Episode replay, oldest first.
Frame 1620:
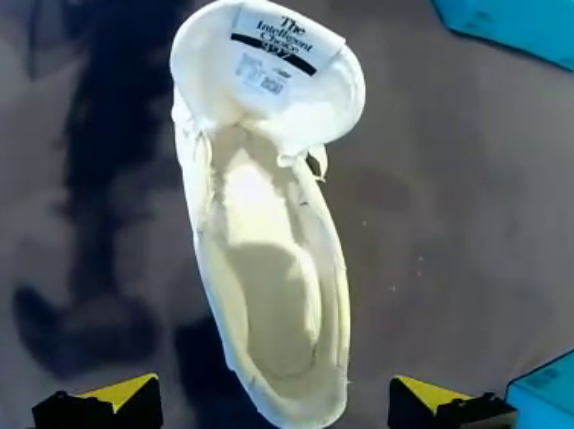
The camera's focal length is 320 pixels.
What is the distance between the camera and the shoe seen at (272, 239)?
0.241 m
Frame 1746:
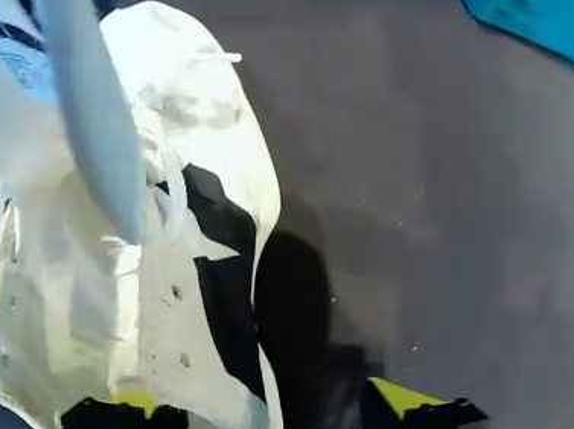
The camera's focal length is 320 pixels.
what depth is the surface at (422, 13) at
0.205 m
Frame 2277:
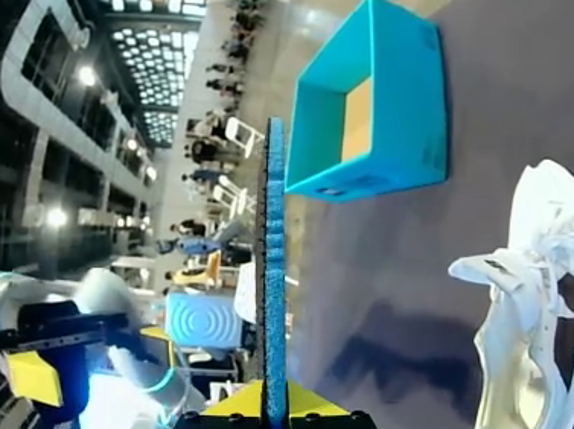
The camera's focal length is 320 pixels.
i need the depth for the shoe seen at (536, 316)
0.167 m
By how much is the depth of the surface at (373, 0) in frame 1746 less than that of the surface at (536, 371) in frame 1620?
0.056 m
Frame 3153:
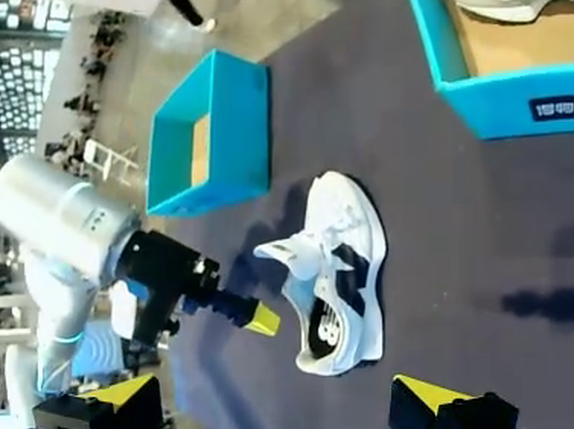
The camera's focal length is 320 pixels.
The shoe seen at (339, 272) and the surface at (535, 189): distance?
0.270 m
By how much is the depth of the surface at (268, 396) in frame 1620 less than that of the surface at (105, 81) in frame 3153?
6.246 m
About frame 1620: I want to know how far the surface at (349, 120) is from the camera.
0.117 m
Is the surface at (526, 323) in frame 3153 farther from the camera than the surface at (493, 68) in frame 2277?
no
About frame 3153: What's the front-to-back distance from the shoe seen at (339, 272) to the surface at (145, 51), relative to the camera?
4.241 m
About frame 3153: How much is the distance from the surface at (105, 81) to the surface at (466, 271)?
8.275 m
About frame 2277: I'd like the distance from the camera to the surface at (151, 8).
5.628 m
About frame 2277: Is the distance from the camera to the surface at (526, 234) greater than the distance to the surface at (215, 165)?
no
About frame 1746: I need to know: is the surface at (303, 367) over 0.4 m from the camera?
no
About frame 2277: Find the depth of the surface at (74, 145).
5.595 m
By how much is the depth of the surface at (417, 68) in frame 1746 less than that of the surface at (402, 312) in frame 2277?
0.285 m
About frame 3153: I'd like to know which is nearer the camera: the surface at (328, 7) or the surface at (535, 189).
the surface at (535, 189)
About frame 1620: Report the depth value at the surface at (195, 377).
0.232 m
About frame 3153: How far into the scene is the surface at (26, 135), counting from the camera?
5.739 m
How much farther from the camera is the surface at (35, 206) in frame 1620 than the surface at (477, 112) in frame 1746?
0.041 m
